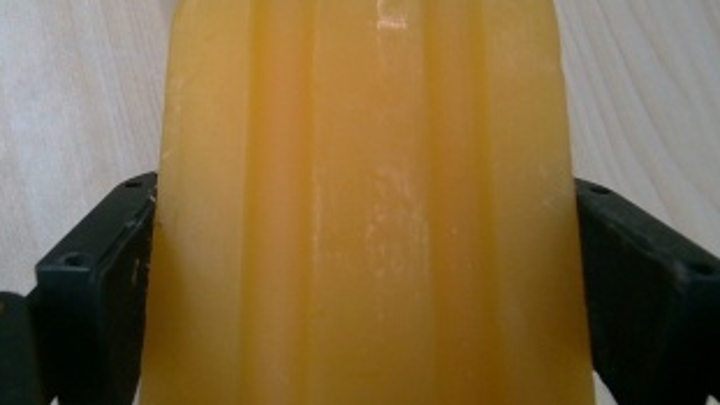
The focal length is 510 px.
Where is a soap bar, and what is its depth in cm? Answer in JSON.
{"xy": [366, 295], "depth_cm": 7.4}
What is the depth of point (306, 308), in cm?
7.4
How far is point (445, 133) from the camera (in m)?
0.081
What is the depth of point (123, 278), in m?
0.069
